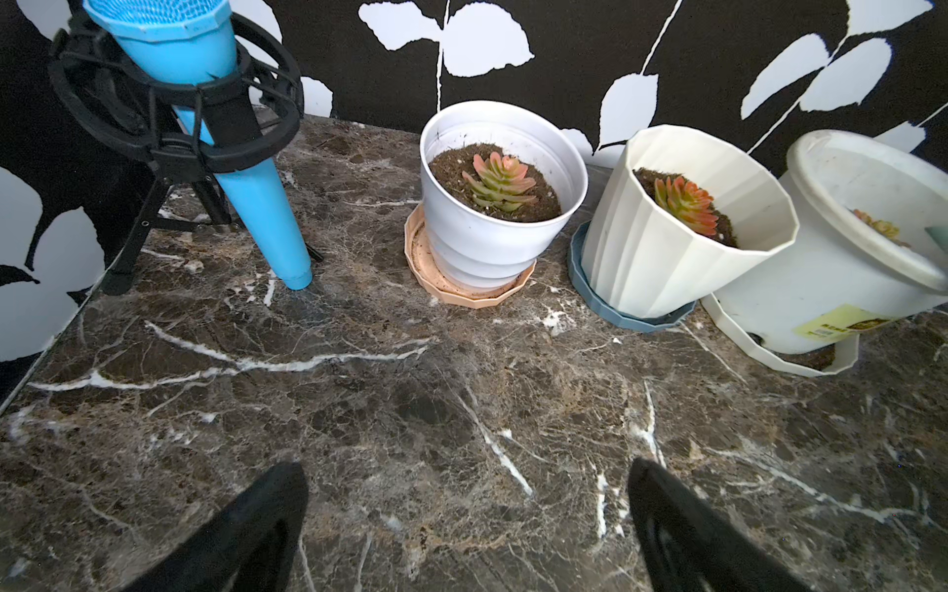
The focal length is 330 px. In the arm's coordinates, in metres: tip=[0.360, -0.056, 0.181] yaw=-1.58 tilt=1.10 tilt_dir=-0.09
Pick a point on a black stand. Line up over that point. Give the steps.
Black stand: pixel (120, 103)
Spot straight below the gripper: (430, 514)
Offset right in the picture ≈ -0.153 m
Offset up in the picture ≈ 0.133 m
Picture right, in the arm's axes = (cos(yaw), sin(yaw)) = (cos(-1.58), sin(-1.58)) = (-0.009, -1.000)
Picture up, in the arm's axes = (-sin(yaw), cos(yaw)) = (1.000, -0.009)
Move = offset right · picture right + offset up · picture up = -0.153 · (-0.009, -1.000) + 0.133 · (1.000, -0.009) = (0.134, 0.152) m
Goal = tip + move = (0.360, -0.056) + (0.134, 0.152) = (0.494, 0.096) m
Length of the move = √(0.134² + 0.152²) = 0.203 m
Already lined up (within 0.02 m)? 0.203 ≥ 0.02, so no
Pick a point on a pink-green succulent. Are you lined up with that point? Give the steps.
Pink-green succulent: pixel (505, 181)
Spot straight below the gripper: (430, 514)
Offset right in the picture ≈ 0.042 m
Offset up in the picture ≈ 0.204 m
Picture right, in the arm's axes = (cos(yaw), sin(yaw)) = (cos(-1.58), sin(-1.58)) = (-0.009, -1.000)
Picture up, in the arm's axes = (-sin(yaw), cos(yaw)) = (1.000, -0.009)
Move = offset right · picture right + offset up · picture up = 0.042 · (-0.009, -1.000) + 0.204 · (1.000, -0.009) = (0.204, -0.044) m
Goal = tip + move = (0.360, -0.056) + (0.204, -0.044) = (0.564, -0.100) m
Length of the move = √(0.204² + (-0.044)²) = 0.209 m
Lined up (within 0.02 m)? 0.209 ≥ 0.02, so no
